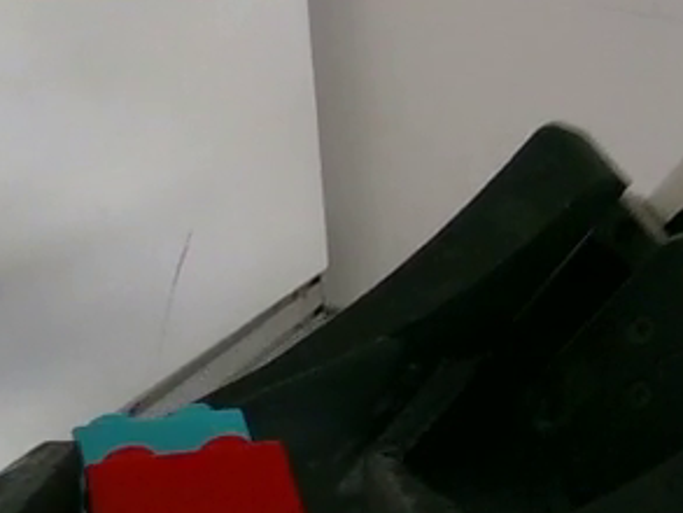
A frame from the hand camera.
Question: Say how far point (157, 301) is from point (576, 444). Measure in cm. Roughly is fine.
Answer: 43 centimetres

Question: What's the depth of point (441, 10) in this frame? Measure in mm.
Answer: 775 millimetres

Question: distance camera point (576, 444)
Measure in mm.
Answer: 183 millimetres

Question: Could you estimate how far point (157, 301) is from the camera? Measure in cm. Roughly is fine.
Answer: 58 centimetres

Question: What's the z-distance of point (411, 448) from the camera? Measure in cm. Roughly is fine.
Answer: 21 centimetres

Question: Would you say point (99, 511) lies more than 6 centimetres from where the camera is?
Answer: yep

